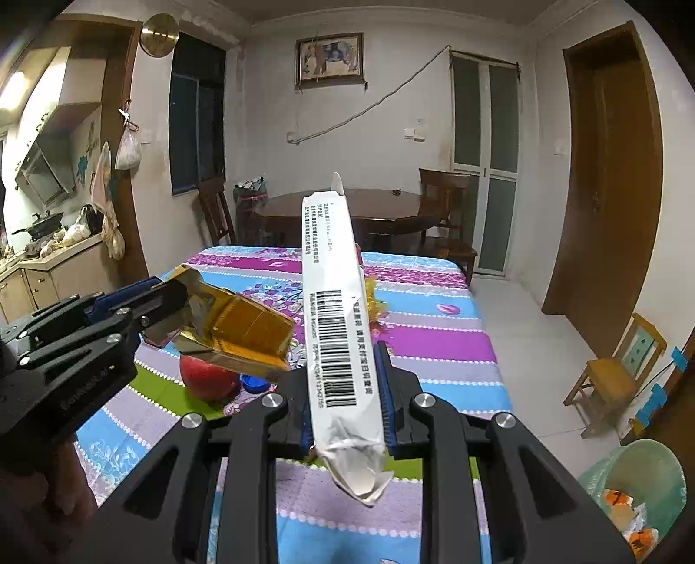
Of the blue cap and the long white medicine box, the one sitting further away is the blue cap.
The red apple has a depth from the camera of 267 mm.
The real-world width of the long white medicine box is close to 20 mm.
